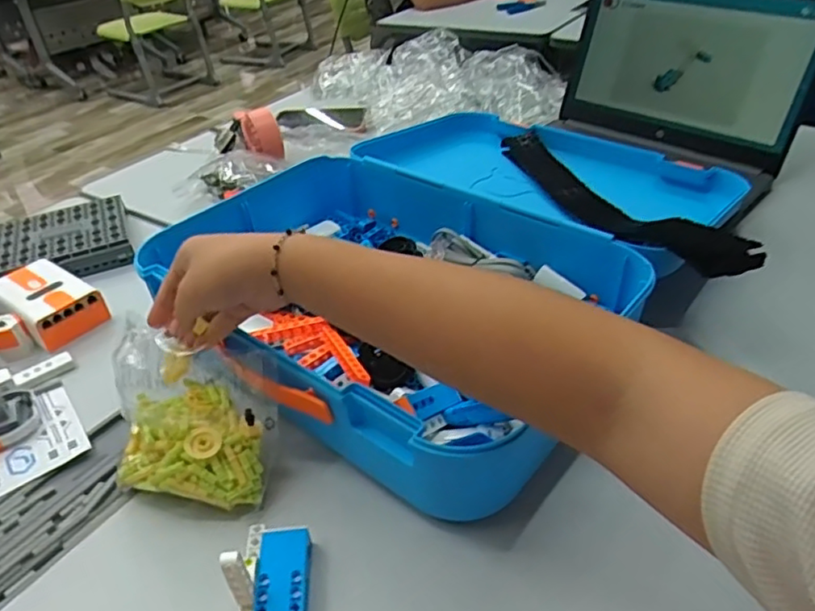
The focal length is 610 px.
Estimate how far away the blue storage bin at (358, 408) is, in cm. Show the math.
Edges: (153, 234), (526, 484)
True span ≈ 41.2 cm
Span in the image = √((526 - 153)² + (484 - 234)²) = 449 px
Distance from the camera = focal length × true span / span in the image = 610 × 41.2 / 449 = 56.0 cm
